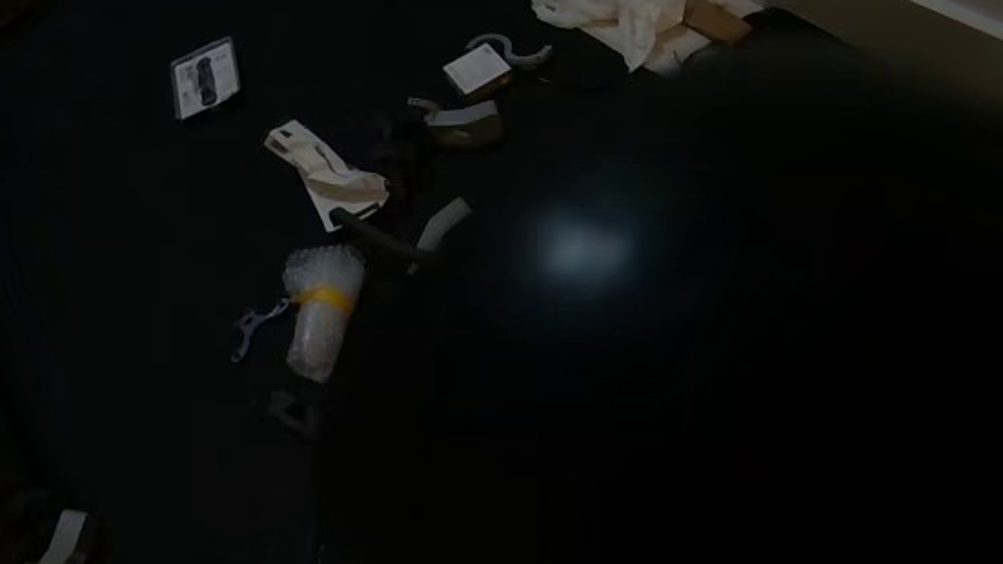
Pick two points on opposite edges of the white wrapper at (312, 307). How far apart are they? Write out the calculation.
True size ≈ 14.5 cm
Edge pixels: (293, 367), (333, 247)
Size in pixels = √((333 - 293)² + (367 - 247)²) = 126 px
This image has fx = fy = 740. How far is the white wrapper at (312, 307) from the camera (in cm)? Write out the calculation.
Distance = focal length × true size / size in pixels = 740 × 14.5 / 126 = 85.2 cm
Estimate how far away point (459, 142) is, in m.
0.914
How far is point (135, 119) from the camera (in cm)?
109.5
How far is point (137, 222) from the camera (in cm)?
99.9
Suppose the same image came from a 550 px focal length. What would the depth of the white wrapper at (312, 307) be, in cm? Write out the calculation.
Distance = focal length × true size / size in pixels = 550 × 14.5 / 126 = 63.3 cm
